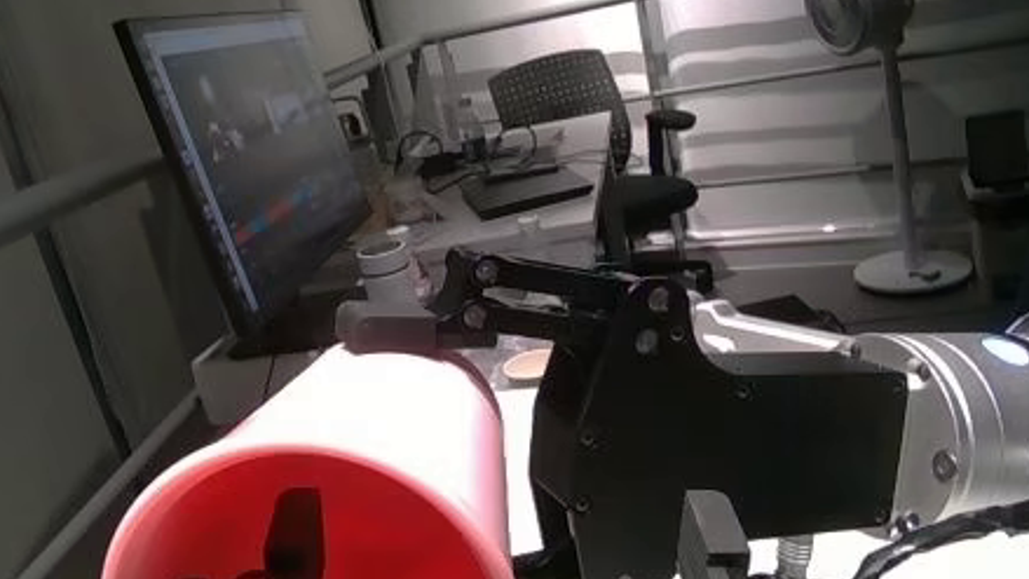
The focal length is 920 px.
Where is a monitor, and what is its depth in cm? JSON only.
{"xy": [230, 83], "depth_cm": 121.4}
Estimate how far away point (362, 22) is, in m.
3.49
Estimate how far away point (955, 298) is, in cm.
261.9
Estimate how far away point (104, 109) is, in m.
1.63
